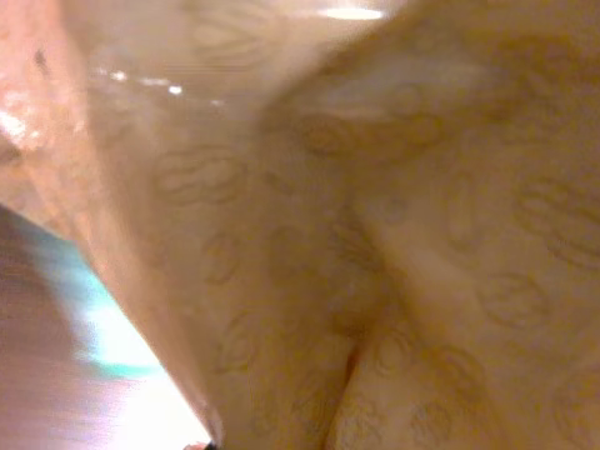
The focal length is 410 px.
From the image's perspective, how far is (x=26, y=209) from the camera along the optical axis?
0.806 feet

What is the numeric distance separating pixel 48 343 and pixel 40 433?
85 mm

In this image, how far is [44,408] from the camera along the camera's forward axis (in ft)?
0.984

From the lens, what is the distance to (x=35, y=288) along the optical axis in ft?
0.870

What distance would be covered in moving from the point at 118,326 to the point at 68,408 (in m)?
0.087

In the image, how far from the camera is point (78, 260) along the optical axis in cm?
25.3

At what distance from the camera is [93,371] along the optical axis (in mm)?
282

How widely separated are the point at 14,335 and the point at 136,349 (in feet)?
0.280

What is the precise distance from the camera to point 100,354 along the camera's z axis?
275 millimetres

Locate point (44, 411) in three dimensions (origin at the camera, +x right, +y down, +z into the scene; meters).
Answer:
(-0.183, 0.134, 0.301)

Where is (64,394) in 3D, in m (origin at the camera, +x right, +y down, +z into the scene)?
(-0.164, 0.118, 0.293)

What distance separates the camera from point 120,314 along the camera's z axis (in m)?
0.261

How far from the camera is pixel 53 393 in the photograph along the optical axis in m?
0.294

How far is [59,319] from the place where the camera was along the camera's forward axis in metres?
0.270

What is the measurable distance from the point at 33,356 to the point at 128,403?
70 millimetres

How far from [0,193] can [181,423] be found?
0.185m

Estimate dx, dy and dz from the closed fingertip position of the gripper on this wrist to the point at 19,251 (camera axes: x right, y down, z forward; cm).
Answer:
(-17.6, -1.8, 16.2)

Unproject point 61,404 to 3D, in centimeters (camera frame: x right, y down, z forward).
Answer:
(-16.8, 12.7, 29.7)

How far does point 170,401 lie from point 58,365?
8.0 centimetres

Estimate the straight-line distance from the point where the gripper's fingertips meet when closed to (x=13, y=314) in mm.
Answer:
264
